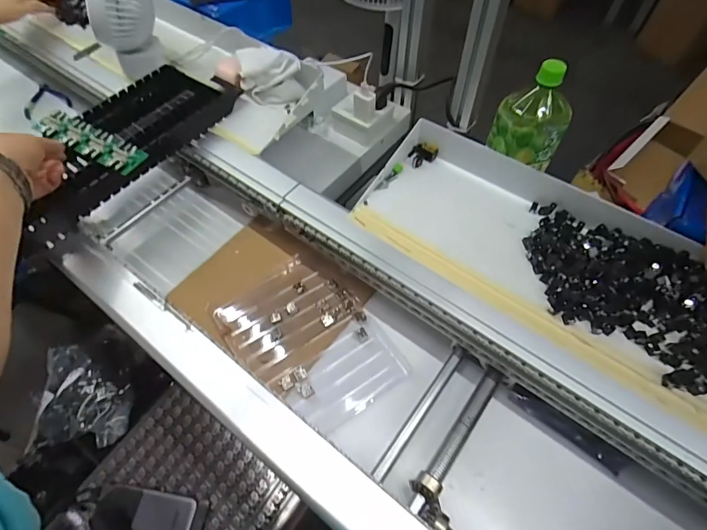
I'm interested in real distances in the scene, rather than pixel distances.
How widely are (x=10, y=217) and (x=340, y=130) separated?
526 mm

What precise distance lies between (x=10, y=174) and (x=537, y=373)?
0.553 metres

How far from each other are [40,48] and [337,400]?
838 millimetres

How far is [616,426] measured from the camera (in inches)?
15.10

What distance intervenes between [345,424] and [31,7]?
866 millimetres

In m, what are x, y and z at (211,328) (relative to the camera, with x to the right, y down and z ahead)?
(-0.189, 0.084, 0.531)

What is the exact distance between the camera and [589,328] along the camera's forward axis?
0.421 metres

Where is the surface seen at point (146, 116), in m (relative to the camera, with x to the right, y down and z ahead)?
(-0.317, -0.227, 0.612)

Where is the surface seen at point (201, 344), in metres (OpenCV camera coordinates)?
(-0.162, 0.085, 0.425)

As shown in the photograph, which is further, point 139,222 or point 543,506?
point 139,222

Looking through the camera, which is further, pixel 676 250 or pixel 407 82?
pixel 407 82

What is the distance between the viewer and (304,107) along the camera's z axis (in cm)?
58.9

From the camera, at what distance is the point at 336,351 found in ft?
1.737

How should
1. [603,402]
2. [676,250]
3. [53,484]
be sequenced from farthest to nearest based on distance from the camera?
[53,484] → [676,250] → [603,402]

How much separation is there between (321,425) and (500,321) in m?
0.244

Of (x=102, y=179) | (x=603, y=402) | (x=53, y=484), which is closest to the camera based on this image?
(x=603, y=402)

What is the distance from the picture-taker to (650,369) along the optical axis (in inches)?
15.66

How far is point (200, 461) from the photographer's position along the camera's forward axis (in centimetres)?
58.8

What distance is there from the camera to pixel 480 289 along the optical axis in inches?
17.93

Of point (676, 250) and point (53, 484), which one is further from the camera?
point (53, 484)

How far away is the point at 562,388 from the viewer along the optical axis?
1.315ft

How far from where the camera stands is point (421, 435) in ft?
1.542

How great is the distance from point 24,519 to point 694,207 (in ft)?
2.137
